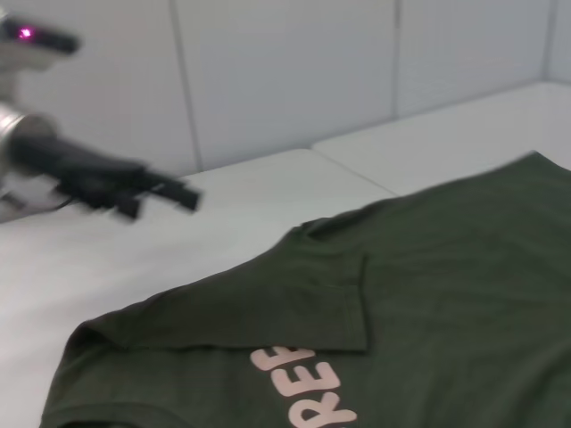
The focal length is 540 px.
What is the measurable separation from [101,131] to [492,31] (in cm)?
71.8

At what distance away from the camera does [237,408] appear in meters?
0.43

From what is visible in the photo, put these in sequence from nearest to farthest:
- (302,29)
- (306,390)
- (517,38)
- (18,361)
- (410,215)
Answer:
(306,390)
(18,361)
(410,215)
(302,29)
(517,38)

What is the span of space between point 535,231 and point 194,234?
41.0 centimetres

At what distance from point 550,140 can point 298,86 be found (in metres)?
0.41

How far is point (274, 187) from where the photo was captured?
803 millimetres

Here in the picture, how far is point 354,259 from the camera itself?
0.61m

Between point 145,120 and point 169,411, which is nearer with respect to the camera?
point 169,411

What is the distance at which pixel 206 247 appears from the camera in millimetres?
664

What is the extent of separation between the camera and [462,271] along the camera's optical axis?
565 mm

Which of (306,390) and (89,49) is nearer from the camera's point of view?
(306,390)

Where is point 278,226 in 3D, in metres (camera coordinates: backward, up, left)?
(-0.696, -0.014, 0.016)

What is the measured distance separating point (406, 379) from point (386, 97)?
2.100ft

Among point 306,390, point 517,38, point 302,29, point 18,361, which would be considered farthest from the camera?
point 517,38

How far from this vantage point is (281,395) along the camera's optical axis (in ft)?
1.42

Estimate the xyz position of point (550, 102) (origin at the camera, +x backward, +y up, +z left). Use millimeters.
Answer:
(-1021, 210, -486)

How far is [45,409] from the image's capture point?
0.45 metres

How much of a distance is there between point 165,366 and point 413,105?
712 mm

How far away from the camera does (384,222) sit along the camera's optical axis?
2.221ft

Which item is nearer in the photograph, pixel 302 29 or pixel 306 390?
pixel 306 390

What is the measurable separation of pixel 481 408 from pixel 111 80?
625mm

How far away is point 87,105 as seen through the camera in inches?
30.12

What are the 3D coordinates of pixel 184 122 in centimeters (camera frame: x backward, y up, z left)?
(-83.3, 14.3, 16.4)
